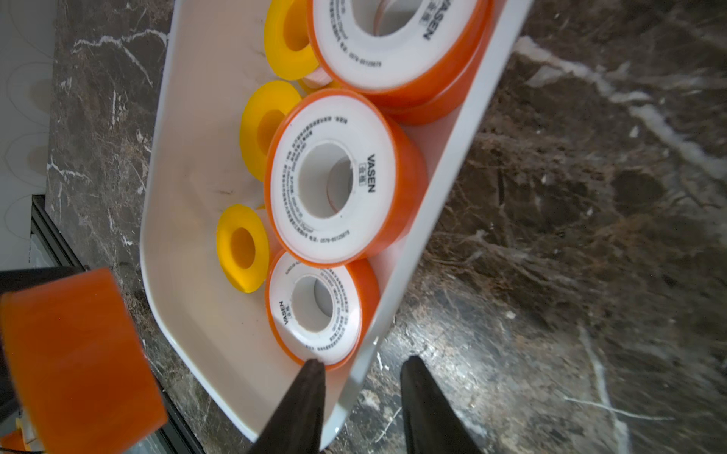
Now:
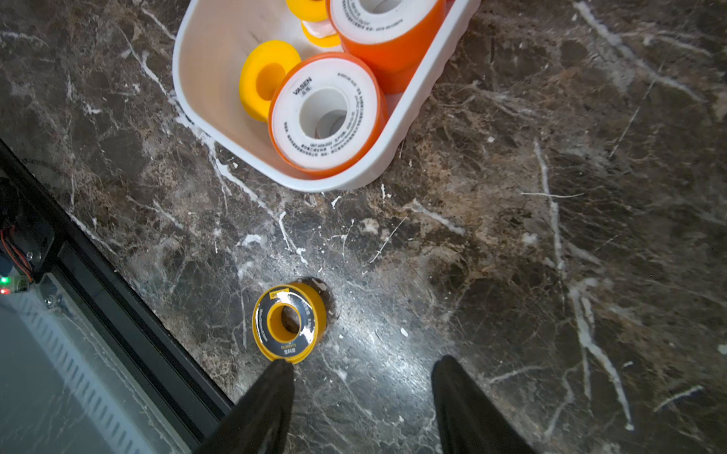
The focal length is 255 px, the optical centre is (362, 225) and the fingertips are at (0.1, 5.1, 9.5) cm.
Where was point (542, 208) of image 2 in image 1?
[600, 426]
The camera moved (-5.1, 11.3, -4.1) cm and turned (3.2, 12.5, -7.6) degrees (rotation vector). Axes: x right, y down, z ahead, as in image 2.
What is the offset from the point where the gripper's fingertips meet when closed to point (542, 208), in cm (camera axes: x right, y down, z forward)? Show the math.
In image 1: (600, 426)
Lens distortion: small
Without the rotation = (600, 426) rotated by (-3.2, -12.5, 7.6) degrees = (495, 441)
Disparity in y = 441 - 208 = 233 px
Pixels from centre = 441 - 225 = 216 px
Depth = (focal length * move down - pixels from centre * move ahead) / disparity = (255 * 11.3 - 216 * (-4.1)) / 233 = (2881.5 - (-885.6)) / 233 = 3767.1 / 233 = 16.2 cm
Right of the camera = (x - centre x) * depth / focal length = (542 - 362) * 16.2 / 255 = 11.4 cm
Down from the camera = (y - centre y) * depth / focal length = (208 - 225) * 16.2 / 255 = -1.1 cm
Offset = (right, down, depth) - fingertips = (11.4, -1.1, 16.2) - (0.1, 5.1, 9.5) = (11.3, -6.2, 6.7) cm
If I closed now, would that point be between the fingertips? no
